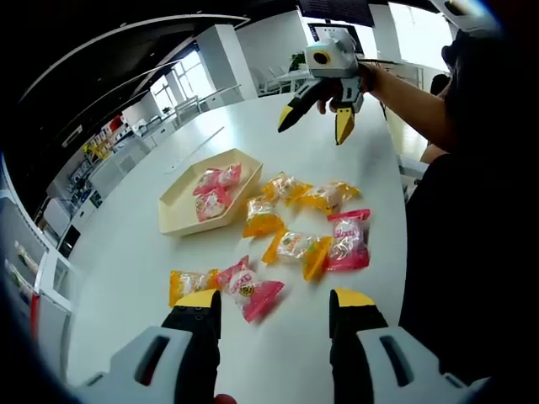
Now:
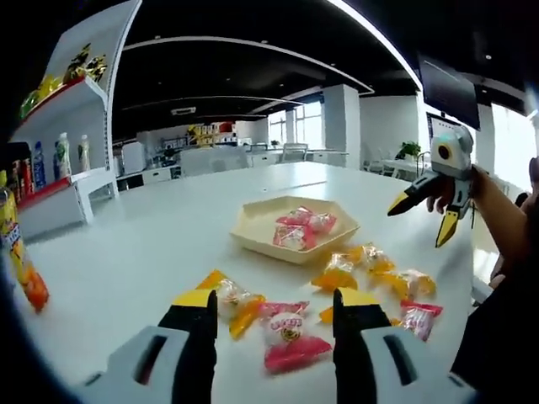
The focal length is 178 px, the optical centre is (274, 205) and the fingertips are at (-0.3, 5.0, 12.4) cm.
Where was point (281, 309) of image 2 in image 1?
[232, 273]
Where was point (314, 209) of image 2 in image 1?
[219, 166]
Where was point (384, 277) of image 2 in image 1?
[303, 200]
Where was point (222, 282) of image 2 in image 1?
[181, 278]
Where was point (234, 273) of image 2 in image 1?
[185, 263]
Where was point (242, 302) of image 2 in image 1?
[203, 284]
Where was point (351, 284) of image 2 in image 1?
[275, 221]
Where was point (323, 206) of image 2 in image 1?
[227, 158]
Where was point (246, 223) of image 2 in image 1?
[169, 211]
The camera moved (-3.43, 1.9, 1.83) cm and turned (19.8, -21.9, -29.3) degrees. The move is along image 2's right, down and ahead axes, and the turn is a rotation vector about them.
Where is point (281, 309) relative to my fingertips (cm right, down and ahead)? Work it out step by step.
Same point in image 1: (232, 273)
Lens distortion: too large to triangulate
Depth by eye ≈ 13.3 cm
Right of the camera ≈ 0.6 cm
Down from the camera ≈ 9.0 cm
From the fingertips = (right, down, depth) − fingertips = (0.6, 9.0, 13.3) − (-0.3, 5.0, 12.4) = (0.9, 4.0, 0.9) cm
If I closed now, would that point be between the fingertips? no
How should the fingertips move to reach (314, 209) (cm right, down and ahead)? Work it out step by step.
Same point in image 1: (219, 166)
Lens distortion: too large to triangulate
Depth by eye ≈ 36.3 cm
Right of the camera ≈ 8.2 cm
Down from the camera ≈ 1.0 cm
From the fingertips = (right, down, depth) − fingertips = (8.2, 1.0, 36.3) − (-0.3, 5.0, 12.4) = (8.5, -4.0, 23.9) cm
If I closed now, would that point be between the fingertips? no
